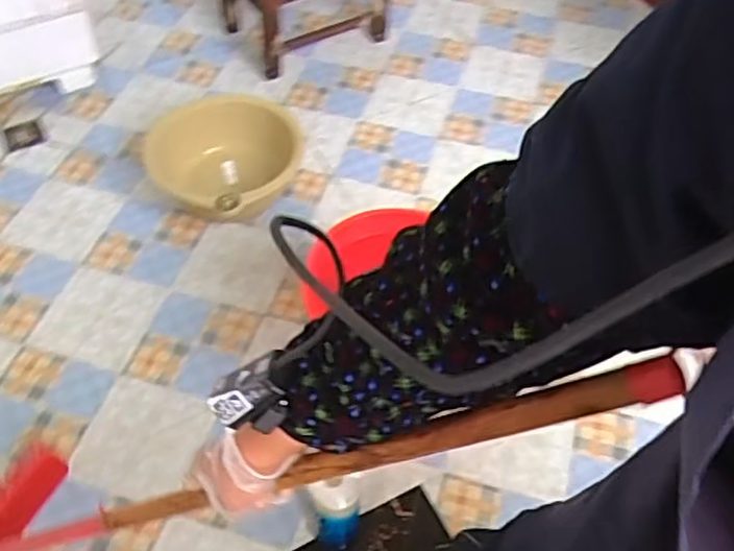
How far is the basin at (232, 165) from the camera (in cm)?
157.1
